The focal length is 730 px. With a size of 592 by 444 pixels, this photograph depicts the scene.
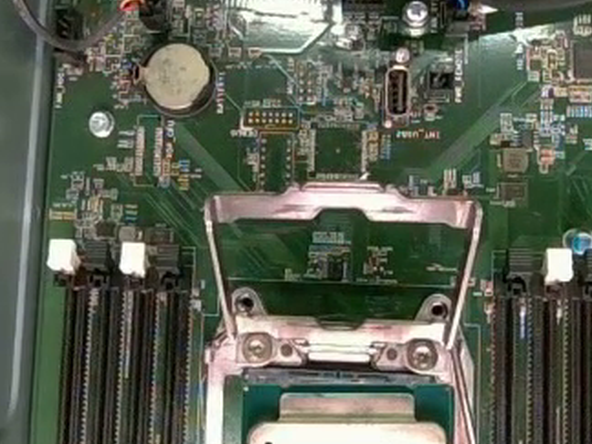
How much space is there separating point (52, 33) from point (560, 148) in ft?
0.490

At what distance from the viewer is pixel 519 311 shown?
205 millimetres

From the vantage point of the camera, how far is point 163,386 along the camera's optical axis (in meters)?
0.212

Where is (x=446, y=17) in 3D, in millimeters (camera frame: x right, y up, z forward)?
(43, 59, 205)

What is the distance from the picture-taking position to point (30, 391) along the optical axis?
217 mm

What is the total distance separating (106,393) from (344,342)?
71 millimetres

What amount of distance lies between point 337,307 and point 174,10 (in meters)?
0.103

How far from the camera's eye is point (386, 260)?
212 millimetres

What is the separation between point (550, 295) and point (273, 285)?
0.256ft

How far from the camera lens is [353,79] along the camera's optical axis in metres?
0.215

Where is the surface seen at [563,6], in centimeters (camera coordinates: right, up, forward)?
(7.7, 6.2, 20.4)

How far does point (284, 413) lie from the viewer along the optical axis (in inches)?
6.14

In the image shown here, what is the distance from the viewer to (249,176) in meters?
0.216

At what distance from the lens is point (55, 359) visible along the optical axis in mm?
216

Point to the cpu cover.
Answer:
(337, 205)
